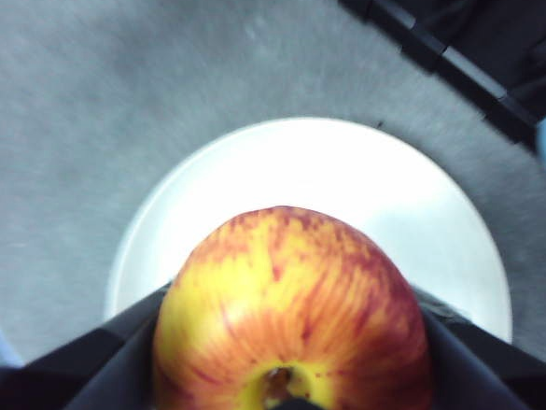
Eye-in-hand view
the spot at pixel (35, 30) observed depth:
304mm
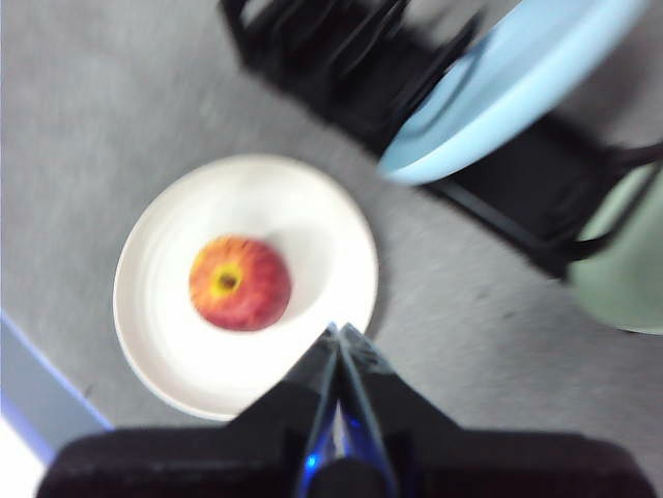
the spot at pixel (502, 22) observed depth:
288mm
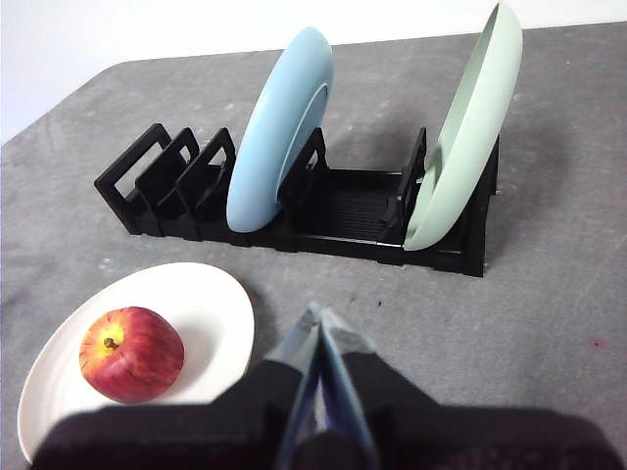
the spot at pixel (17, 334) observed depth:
454mm
